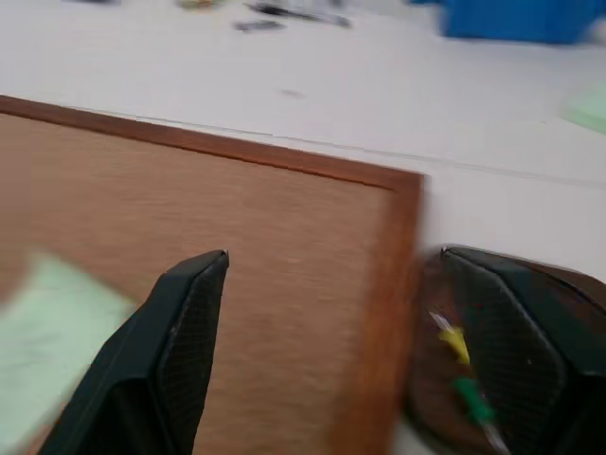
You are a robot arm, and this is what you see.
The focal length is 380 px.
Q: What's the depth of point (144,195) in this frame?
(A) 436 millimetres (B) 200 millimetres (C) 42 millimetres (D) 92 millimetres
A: B
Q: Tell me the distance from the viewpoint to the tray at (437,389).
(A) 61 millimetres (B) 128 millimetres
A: B
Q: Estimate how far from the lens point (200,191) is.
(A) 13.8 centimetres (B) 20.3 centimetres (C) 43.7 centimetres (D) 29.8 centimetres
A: B
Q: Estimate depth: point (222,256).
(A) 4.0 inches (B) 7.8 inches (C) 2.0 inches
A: A
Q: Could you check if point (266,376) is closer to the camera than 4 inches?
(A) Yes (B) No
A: B
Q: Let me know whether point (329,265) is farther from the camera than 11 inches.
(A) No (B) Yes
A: A
